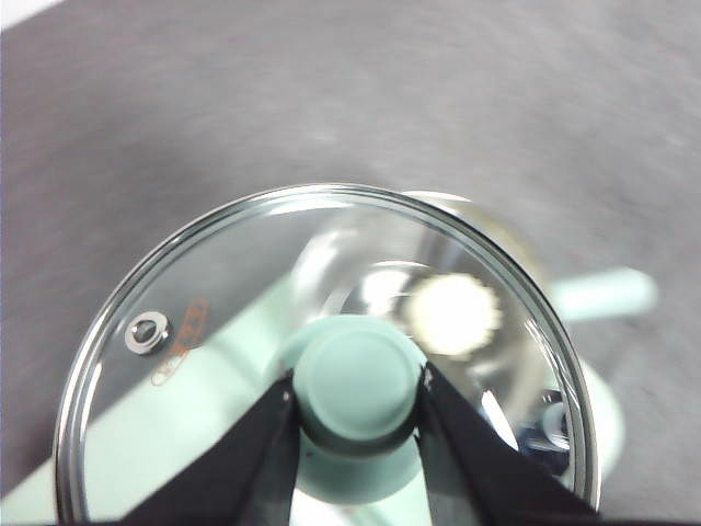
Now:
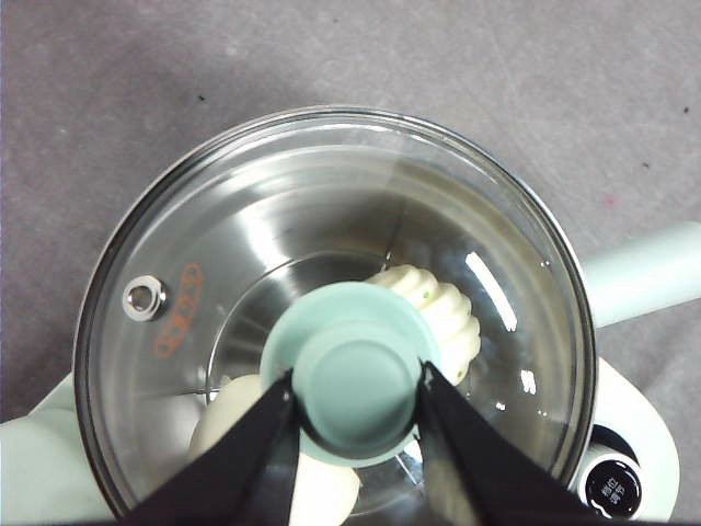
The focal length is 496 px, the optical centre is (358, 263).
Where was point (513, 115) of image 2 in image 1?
[509, 197]
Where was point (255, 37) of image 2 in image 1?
[338, 132]
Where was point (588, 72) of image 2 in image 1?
[559, 174]
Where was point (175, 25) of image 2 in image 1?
[284, 119]
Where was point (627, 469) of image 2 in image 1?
hidden
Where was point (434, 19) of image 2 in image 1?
[457, 131]
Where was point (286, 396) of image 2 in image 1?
on the gripper
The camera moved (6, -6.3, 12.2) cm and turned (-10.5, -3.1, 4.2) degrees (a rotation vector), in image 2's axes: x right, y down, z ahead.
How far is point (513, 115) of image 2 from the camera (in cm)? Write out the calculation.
Match in image 1: (509, 197)
Lens distortion: small
Without the rotation = (509, 197) rotated by (10.5, 3.1, -4.2) degrees = (537, 86)
Shift in y = 86 - 115 = -29 px
Pixels from centre = 86 - 263 = -177 px
Depth = (focal length * move down - pixels from centre * move ahead) / shift = (496 * (-6.3) - (-177) * 12.2) / (-29) = (-3124.8 - (-2159.4)) / (-29) = -965.4 / (-29) = 33.3 cm
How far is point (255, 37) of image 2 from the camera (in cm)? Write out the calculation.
Match in image 1: (338, 132)
Lens distortion: small
Without the rotation = (338, 132) rotated by (10.5, 3.1, -4.2) degrees = (351, 30)
Shift in x = 351 - 255 = 96 px
Pixels from centre = 351 - 358 = -7 px
Depth = (focal length * move right - pixels from centre * move ahead) / shift = (496 * 6 - (-7) * 12.2) / 96 = (2976 - (-85.4)) / 96 = 3061.4 / 96 = 31.9 cm
